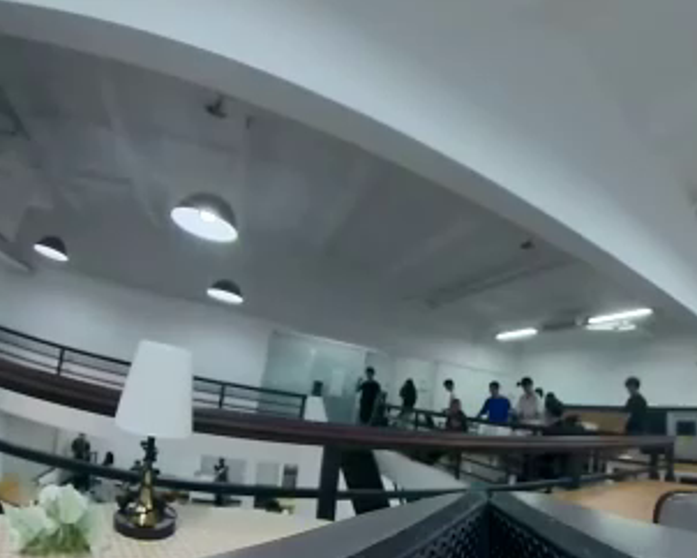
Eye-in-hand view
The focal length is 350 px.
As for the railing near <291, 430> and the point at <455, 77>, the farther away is the point at <455, 77>.
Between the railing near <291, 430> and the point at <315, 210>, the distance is 3.8 meters.
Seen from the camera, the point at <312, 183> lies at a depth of 4.0 meters.
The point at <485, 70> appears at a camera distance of 1.7 meters.
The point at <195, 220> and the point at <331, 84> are 1.7 meters apart.
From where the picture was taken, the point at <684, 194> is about 2.4 meters away.
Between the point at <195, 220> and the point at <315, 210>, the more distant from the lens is the point at <315, 210>.
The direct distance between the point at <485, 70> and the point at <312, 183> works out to 2.6 meters.
